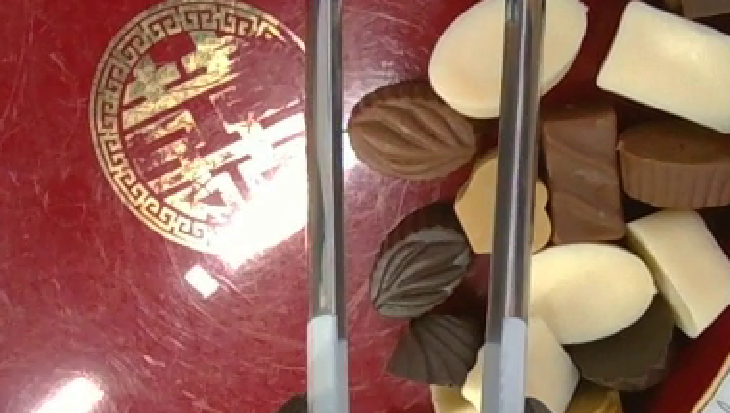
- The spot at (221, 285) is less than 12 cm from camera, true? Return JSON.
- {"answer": false}
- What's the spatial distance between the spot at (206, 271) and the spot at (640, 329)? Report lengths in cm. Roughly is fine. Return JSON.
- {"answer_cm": 13}
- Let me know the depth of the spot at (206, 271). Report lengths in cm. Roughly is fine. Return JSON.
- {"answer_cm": 25}
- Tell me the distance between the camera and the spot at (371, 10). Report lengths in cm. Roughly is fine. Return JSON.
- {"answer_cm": 22}
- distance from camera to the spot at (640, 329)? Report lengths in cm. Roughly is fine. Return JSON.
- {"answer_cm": 21}
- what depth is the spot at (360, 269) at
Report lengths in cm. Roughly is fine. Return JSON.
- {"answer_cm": 24}
